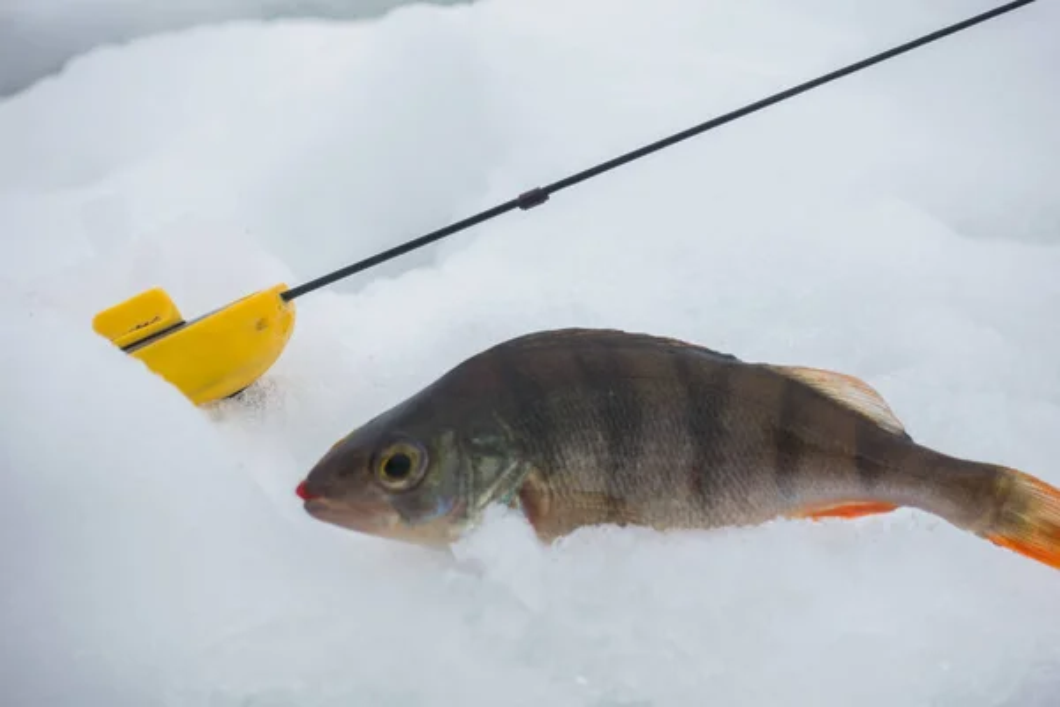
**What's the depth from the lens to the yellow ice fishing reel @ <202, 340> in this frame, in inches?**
About 15.0 in from the camera.

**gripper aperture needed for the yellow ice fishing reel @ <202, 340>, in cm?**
I'd estimate 2.5 cm.

